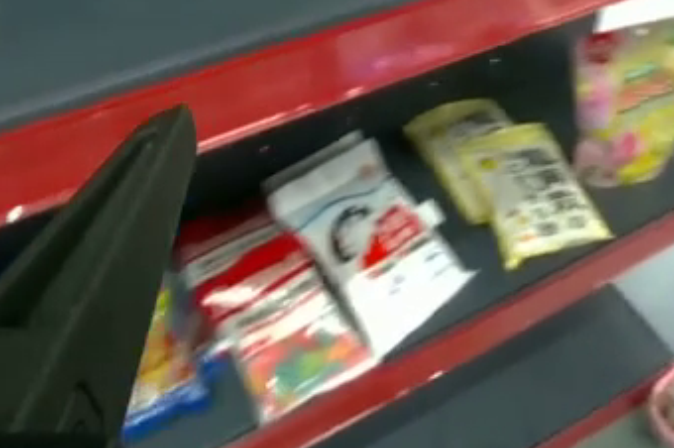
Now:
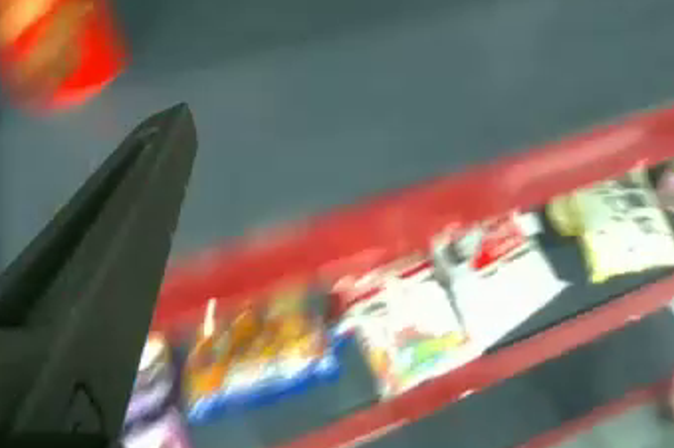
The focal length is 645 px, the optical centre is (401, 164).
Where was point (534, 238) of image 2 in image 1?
[435, 229]
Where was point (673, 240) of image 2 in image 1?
[593, 213]
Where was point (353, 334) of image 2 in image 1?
[226, 352]
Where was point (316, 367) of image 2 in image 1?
[181, 396]
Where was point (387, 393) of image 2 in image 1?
[267, 418]
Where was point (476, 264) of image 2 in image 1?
[367, 261]
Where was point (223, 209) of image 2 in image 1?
out of view
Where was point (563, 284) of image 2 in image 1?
[469, 274]
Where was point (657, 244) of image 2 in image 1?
[577, 220]
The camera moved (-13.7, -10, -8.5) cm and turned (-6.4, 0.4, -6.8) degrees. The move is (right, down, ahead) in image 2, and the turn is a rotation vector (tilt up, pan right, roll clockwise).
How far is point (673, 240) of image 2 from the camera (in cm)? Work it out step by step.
Same point in image 1: (593, 213)
Lens distortion: small
Corrected for the turn = (593, 213) rotated by (6.4, -0.4, 6.8) degrees = (584, 163)
Shift in x = 584 - 673 = -89 px
Pixels from centre = 584 - 401 = 183 px
Depth = (focal length · move right - pixels from centre · move ahead) / shift = (645 · (-13.7) - 183 · (-8.5)) / (-89) = (-8836.5 - (-1555.5)) / (-89) = -7281 / (-89) = 81.8 cm
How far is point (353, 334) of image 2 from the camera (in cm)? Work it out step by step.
Same point in image 1: (226, 352)
Lens distortion: small
Corrected for the turn = (226, 352) rotated by (6.4, -0.4, 6.8) degrees = (209, 255)
Shift in x = 209 - 353 = -144 px
Pixels from centre = 209 - 401 = -192 px
Depth = (focal length · move right - pixels from centre · move ahead) / shift = (645 · (-13.7) - (-192) · (-8.5)) / (-144) = (-8836.5 - 1632) / (-144) = -10468.5 / (-144) = 72.7 cm
